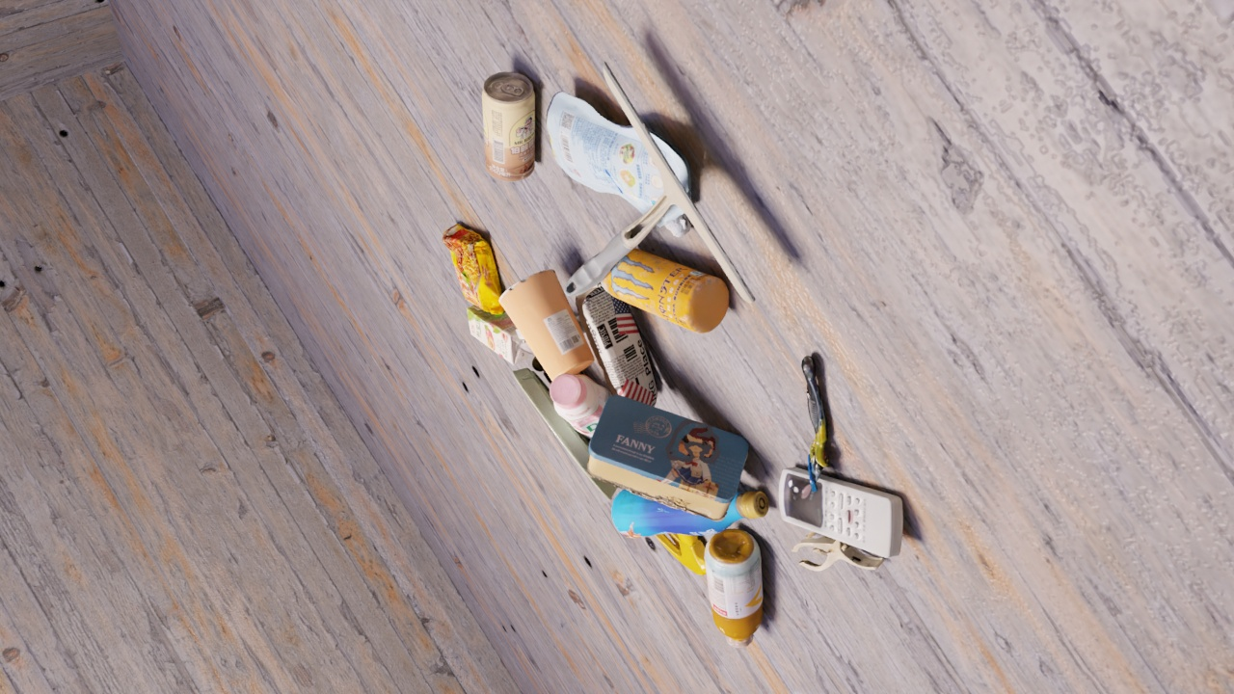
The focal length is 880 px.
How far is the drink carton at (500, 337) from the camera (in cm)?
136.0
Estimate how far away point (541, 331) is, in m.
1.037
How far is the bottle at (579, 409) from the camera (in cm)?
110.3
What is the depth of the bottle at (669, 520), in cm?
107.0
